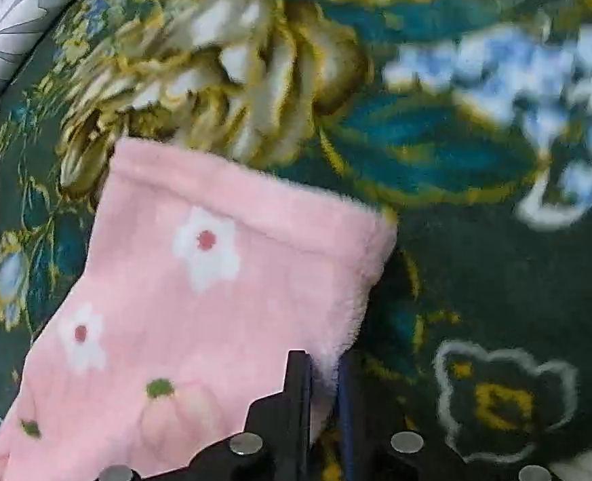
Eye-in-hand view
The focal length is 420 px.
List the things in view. Pink fleece item, dark floral blanket, black gripper fingers
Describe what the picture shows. A black gripper reaches toward a pink fuzzy fabric item with white flower prints, lying on a dark green floral blanket.
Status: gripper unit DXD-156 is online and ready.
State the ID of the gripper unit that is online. DXD-156
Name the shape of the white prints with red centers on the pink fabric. Flower-shaped
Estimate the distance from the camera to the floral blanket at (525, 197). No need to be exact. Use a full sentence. The floral blanket at (525, 197) sits 13 centimetres from the camera.
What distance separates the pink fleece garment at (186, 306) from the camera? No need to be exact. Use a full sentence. In this image, the depth of the pink fleece garment at (186, 306) is roughly 16 centimetres.
